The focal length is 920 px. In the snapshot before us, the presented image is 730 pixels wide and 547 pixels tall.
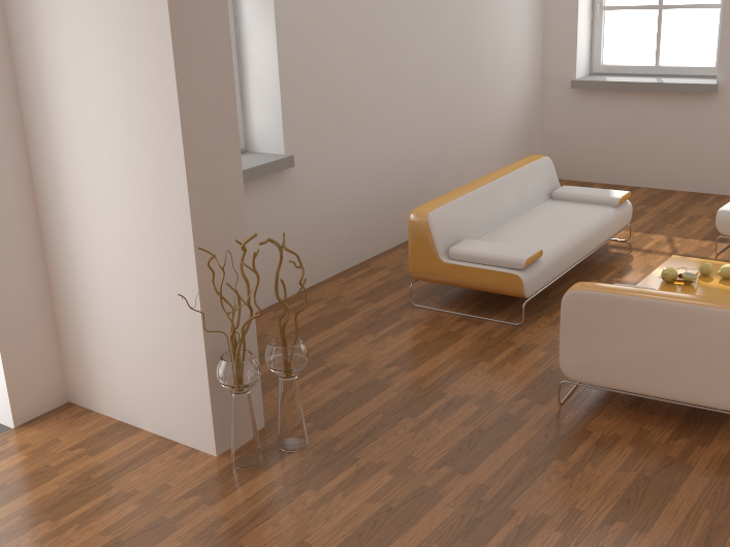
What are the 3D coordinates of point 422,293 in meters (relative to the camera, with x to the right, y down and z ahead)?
(0.40, 0.14, 6.35)

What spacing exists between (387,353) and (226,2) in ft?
7.61

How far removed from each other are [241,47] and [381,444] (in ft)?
9.89

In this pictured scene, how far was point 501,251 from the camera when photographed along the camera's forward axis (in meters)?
5.78

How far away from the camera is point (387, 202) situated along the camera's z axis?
7.25 metres

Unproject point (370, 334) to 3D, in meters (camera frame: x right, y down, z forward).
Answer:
(0.03, 0.38, 5.68)

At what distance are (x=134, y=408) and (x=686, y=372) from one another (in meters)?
2.67

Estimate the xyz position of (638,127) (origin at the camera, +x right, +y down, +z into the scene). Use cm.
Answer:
(258, -138, 878)

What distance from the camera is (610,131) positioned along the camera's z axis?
352 inches

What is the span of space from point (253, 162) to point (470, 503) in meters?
2.90

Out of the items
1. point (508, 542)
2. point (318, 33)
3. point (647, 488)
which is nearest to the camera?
point (508, 542)

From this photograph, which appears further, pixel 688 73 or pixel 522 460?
pixel 688 73

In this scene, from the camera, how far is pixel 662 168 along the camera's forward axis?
876 cm

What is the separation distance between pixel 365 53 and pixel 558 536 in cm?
411

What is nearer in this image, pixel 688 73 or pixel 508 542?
pixel 508 542

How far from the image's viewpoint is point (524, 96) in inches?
351

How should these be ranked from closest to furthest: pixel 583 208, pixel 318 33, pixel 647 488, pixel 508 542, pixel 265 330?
pixel 508 542, pixel 647 488, pixel 265 330, pixel 318 33, pixel 583 208

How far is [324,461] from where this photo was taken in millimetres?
4246

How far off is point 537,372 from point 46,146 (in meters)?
2.84

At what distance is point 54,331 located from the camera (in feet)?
15.7

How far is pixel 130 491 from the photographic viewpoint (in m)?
4.05

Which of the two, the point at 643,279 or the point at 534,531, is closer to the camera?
the point at 534,531

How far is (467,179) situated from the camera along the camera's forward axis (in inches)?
325
